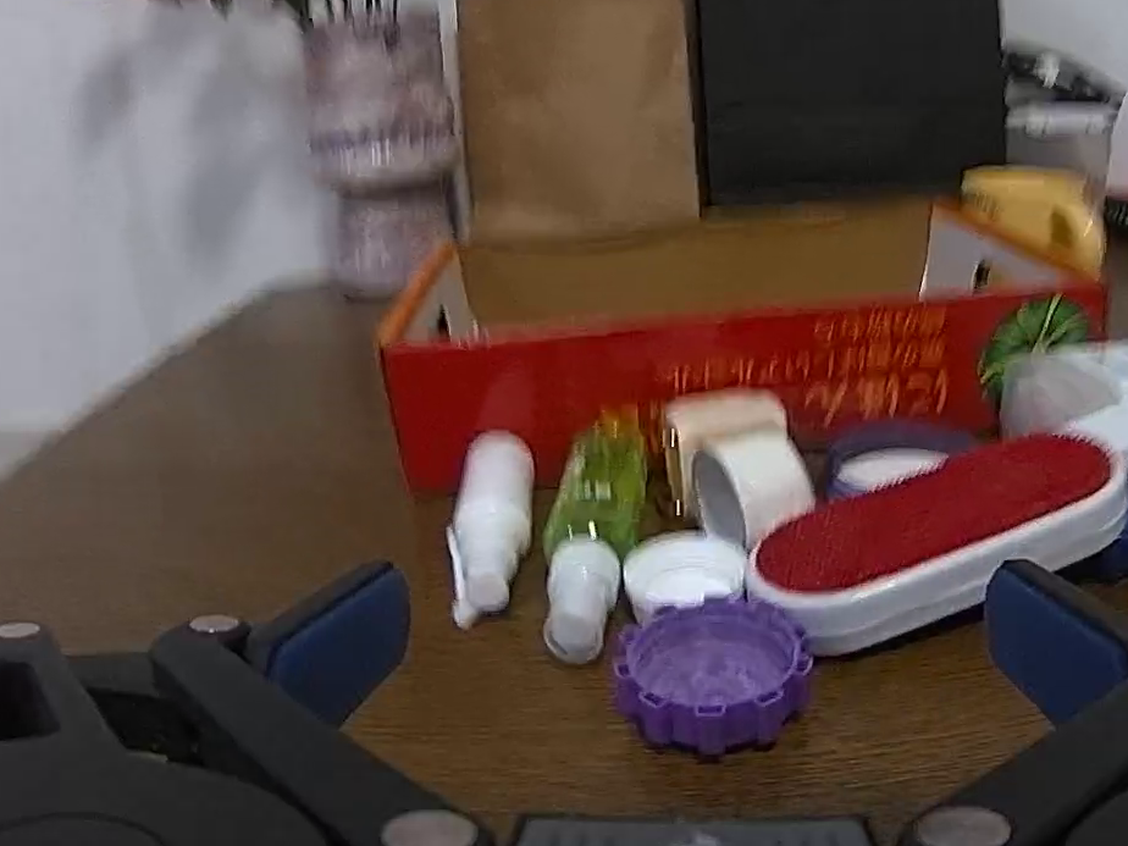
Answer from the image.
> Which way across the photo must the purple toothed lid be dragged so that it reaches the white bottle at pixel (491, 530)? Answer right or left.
Left.
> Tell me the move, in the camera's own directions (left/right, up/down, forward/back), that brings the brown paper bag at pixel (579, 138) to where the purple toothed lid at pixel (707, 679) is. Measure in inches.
Right 4.0 inches / down 10.2 inches / back 20.6 inches.
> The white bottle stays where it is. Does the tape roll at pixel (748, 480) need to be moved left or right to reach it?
Left.
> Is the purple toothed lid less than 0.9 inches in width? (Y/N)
N.
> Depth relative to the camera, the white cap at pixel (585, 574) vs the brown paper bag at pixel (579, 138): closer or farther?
Closer.
